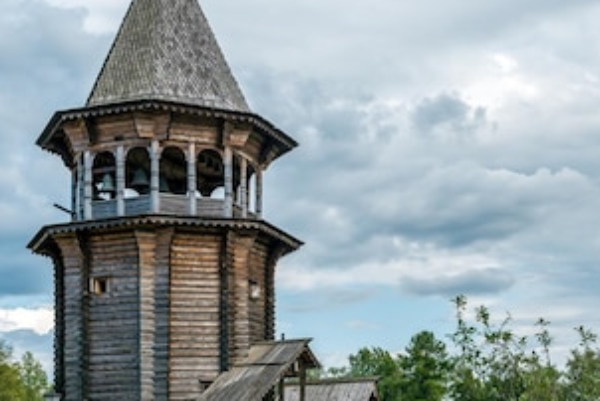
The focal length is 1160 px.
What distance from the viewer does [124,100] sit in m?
35.0

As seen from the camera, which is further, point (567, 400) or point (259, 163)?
point (259, 163)

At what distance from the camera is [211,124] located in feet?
116

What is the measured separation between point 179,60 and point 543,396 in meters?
23.7

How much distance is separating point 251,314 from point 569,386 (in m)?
22.1

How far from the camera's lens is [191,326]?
113ft

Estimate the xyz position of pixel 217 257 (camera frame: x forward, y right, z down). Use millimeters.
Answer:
(34790, -2462, 1694)

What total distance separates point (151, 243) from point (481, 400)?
18.5 metres

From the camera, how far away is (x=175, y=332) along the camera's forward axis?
3410cm

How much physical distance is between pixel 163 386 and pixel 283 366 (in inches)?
141

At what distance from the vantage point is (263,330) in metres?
37.3

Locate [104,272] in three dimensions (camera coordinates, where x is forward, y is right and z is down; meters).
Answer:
(34.64, -5.80, 2.15)

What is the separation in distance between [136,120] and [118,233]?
134 inches

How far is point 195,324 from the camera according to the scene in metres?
34.3

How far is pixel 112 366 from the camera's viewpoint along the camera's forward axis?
34238 mm

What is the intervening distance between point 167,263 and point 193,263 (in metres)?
0.80

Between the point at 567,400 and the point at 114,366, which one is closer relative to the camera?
the point at 567,400

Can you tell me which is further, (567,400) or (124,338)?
(124,338)

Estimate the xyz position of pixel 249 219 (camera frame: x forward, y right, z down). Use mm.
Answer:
(35310, -1536, 574)

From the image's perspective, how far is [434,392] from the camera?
75902 millimetres

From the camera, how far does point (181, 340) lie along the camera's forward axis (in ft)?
112
